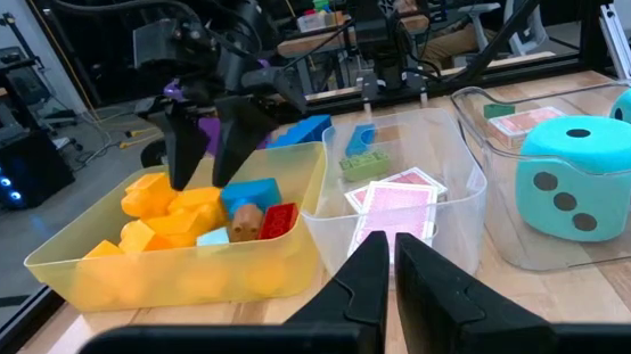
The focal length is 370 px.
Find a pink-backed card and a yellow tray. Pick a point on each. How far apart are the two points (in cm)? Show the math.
Pink-backed card: at (398, 210), depth ≈ 25.3 cm
Yellow tray: at (259, 269), depth ≈ 30.1 cm
Gap across the image ≈ 12.0 cm
Depth gap = 30.1 - 25.3 = 4.8 cm
Total distance = sqrt(gap across the image^2 + depth gap^2) = sqrt(12.0^2 + 4.8^2) = 12.9 cm
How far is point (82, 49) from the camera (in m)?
4.220
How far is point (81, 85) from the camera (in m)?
4.259
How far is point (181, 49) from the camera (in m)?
0.306
